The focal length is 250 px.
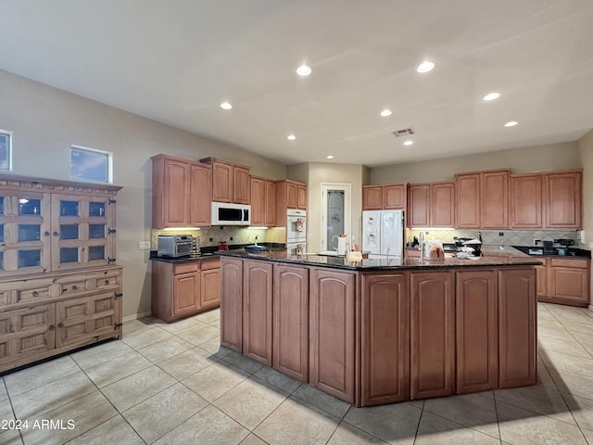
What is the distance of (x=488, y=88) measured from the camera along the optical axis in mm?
2885

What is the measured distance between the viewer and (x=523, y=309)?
2.18m

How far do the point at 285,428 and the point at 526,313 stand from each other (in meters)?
2.21

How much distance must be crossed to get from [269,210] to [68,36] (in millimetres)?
4006

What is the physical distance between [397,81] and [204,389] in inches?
141

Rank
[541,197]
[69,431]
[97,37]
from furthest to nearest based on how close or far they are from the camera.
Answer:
[541,197]
[97,37]
[69,431]

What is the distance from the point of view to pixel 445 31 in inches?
79.6

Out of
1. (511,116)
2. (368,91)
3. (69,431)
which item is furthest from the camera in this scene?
(511,116)

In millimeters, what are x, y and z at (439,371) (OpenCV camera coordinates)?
(1167, 1212, 2059)

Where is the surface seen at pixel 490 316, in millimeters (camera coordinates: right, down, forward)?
(1638, 793, 2131)

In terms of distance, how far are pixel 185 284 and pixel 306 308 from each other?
2.31 m

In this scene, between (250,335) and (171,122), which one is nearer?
(250,335)

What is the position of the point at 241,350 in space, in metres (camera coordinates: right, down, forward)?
(-0.60, 1.40, 2.75)

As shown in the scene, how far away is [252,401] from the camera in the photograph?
2035 mm

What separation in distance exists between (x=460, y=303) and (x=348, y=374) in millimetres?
1083

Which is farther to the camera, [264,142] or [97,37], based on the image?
[264,142]

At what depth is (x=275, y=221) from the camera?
19.2 feet

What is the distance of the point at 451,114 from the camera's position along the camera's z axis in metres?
3.58

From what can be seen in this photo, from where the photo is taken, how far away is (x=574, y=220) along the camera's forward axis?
4.50 metres

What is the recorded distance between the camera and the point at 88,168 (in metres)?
3.42

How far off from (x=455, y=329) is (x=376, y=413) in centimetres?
91

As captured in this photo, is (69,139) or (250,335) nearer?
(250,335)

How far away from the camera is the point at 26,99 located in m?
2.85
